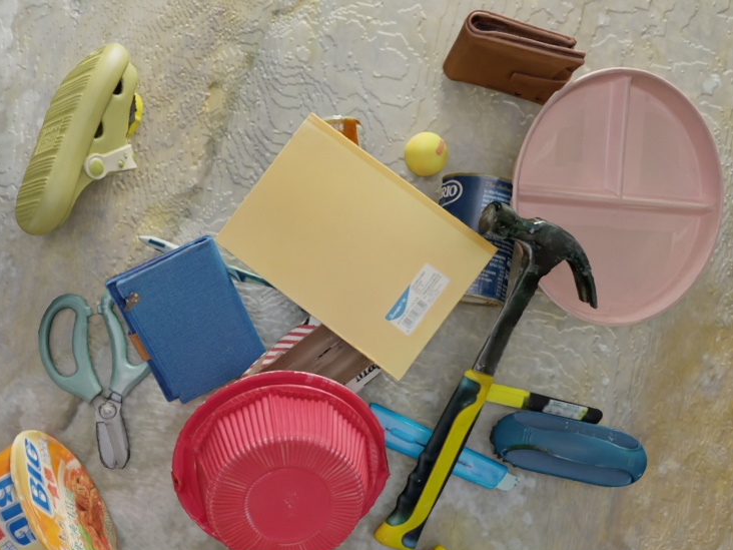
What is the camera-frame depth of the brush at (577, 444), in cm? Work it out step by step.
Edges: (491, 432), (646, 465)
Real span across the line of sight ≈ 14.5 cm
Span in the image = sqrt((646 - 491)^2 + (465 - 432)^2) = 158 px
Focal length ≈ 920 px
Distance from the camera = focal length * real span / span in the image = 920 * 14.5 / 158 = 84.4 cm
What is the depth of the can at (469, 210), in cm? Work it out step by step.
Edges: (474, 173), (481, 303)
Real span across the line of sight ≈ 11.9 cm
Span in the image = sqrt((481 - 474)^2 + (303 - 173)^2) = 130 px
Distance from the camera = focal length * real span / span in the image = 920 * 11.9 / 130 = 84.2 cm
